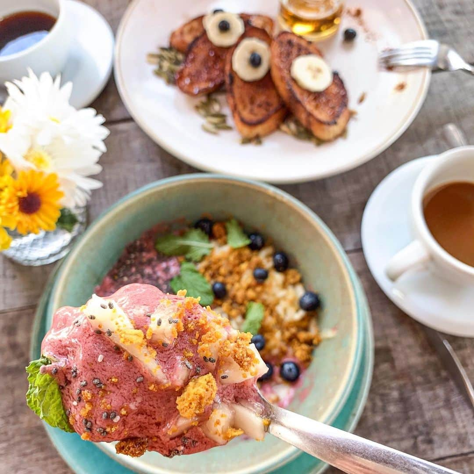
Out of the caramelized bread slice at pixel (253,96) and the spot at pixel (208,336), closest to the camera is the spot at pixel (208,336).
The distance between the lens and the banana slice at pixel (311,73) is 58.0 cm.
Of the spot at pixel (96,400) and the fork tine at pixel (406,52), the more remote from the camera is the fork tine at pixel (406,52).
The spot at pixel (330,159) appears at a camera distance of 55.5 cm.
In this image, the depth of the spot at pixel (426,127) is roughly 59.3 cm.
The fork tine at pixel (406,52) and the spot at pixel (426,127) are 6.5 cm apart.
Straight-line distance, the caramelized bread slice at pixel (253,96) to the banana slice at pixel (311,73): 5.1 cm.
